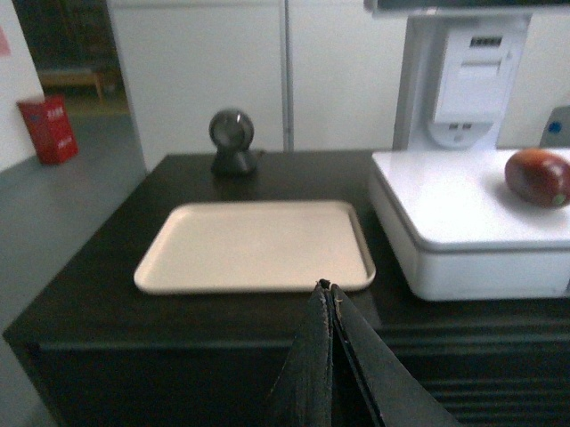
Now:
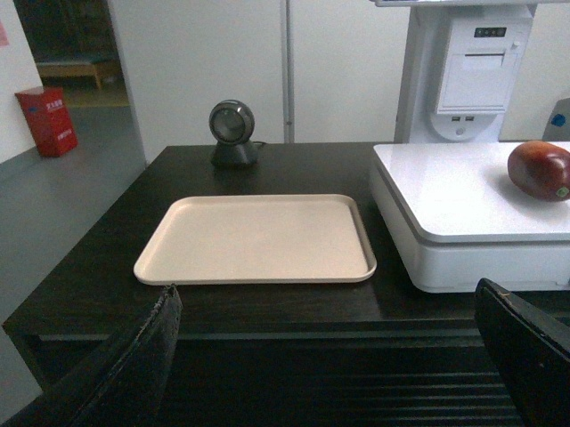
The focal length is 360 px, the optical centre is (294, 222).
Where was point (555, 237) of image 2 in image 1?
[553, 244]
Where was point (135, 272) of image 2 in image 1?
[136, 280]
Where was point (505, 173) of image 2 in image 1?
[503, 180]
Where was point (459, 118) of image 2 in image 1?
[456, 126]
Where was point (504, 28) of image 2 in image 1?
[499, 38]
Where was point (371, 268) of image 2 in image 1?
[370, 275]
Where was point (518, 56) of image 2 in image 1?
[514, 65]
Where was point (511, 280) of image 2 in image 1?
[510, 287]
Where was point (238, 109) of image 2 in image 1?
[237, 117]
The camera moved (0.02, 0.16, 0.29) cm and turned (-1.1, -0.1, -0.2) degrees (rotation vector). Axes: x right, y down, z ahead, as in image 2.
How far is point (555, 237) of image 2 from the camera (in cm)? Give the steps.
Match in image 1: (553, 244)
Lens distortion: small
With the camera's turn undone = (553, 244) rotated by (1.1, 0.1, 0.2) degrees = (554, 238)
Disparity in x = 554 - 555 = -1 px, too small to triangulate
Estimated depth ≈ 35.8 cm
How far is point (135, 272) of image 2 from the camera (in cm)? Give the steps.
Match in image 1: (136, 280)
Lens distortion: small
With the camera's turn undone = (136, 280) rotated by (1.1, 0.1, 0.2) degrees = (137, 272)
Disparity in x = 137 - 135 = 2 px, too small to triangulate
Estimated depth ≈ 43.7 cm
